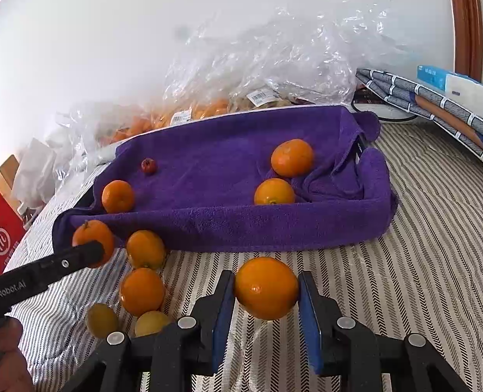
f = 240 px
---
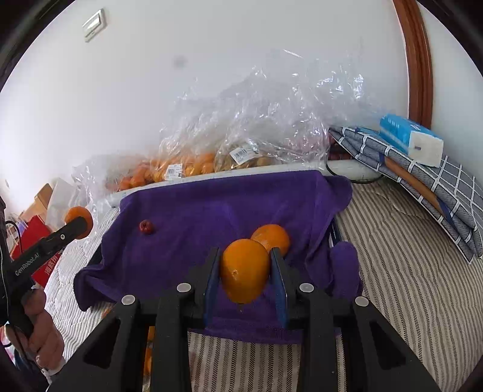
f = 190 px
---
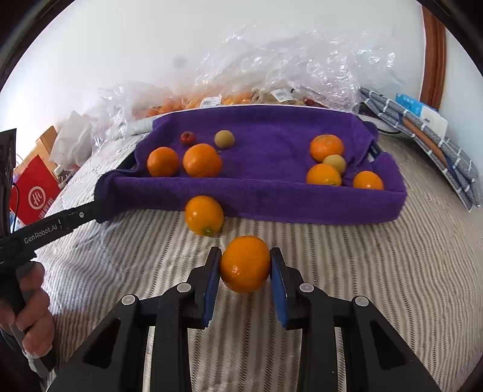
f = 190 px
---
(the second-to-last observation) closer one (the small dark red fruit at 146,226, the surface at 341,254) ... the surface at 341,254
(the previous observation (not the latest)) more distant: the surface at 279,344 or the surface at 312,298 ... the surface at 279,344
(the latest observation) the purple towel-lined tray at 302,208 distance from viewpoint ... 14.6cm
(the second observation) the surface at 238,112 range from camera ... 33.7cm
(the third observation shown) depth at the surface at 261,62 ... 32.8cm
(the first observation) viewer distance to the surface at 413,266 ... 12.5cm
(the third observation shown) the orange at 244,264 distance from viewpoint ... 10.0cm
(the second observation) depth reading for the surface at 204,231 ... 24.3cm
